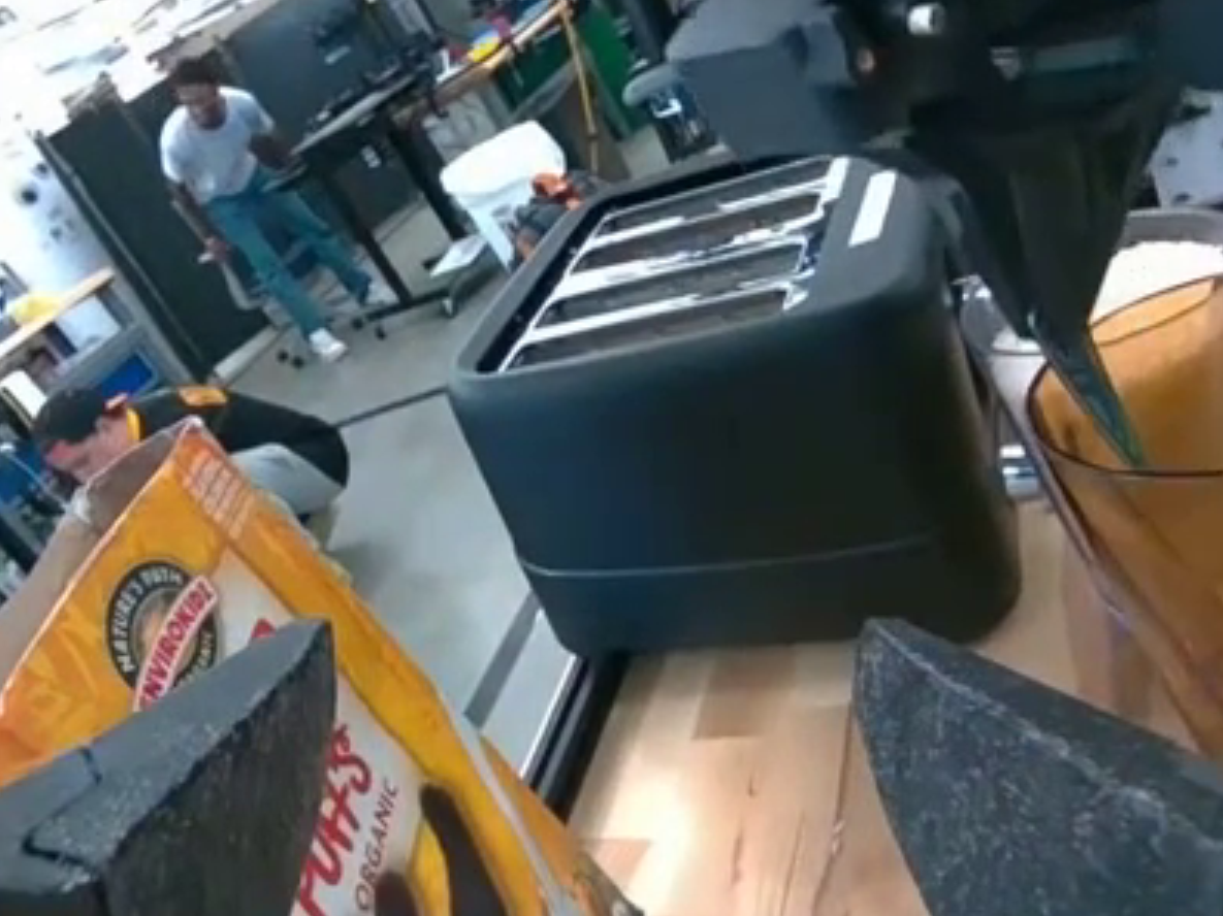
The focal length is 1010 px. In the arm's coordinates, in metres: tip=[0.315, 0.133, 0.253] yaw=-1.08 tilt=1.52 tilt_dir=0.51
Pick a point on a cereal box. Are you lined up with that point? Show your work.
Cereal box: at (413, 821)
Where the gripper would land if lowered straight down: below the picture
Offset right in the picture ≈ -0.109 m
Offset up in the picture ≈ 0.144 m
Picture right, in the arm's axes = (cos(yaw), sin(yaw)) = (cos(-1.08), sin(-1.08)) = (0.471, -0.882)
Picture up, in the arm's axes = (-sin(yaw), cos(yaw)) = (0.882, 0.471)
Move = offset right * picture right + offset up * picture up = -0.109 * (0.471, -0.882) + 0.144 * (0.882, 0.471) = (0.076, 0.164) m
Target = tip + move = (0.315, 0.133) + (0.076, 0.164) = (0.391, 0.297) m
Length of the move = sqrt(0.076^2 + 0.164^2) = 0.181 m
Lined up (within 0.02 m)? 0.181 >= 0.02, so no
